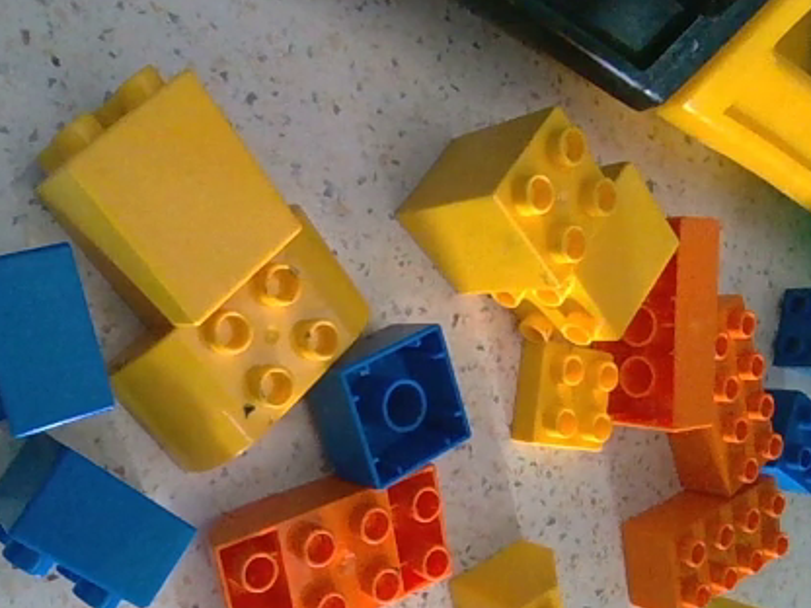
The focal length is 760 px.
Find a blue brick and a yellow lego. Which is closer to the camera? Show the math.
Blue brick: at (65, 511), depth ≈ 13.9 cm
Yellow lego: at (507, 599), depth ≈ 21.0 cm
Depths: 13.9 < 21.0
Answer: blue brick
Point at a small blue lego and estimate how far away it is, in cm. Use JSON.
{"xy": [14, 310], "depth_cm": 13.2}
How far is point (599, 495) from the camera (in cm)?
25.8
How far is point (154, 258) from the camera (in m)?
0.143
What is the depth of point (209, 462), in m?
0.173
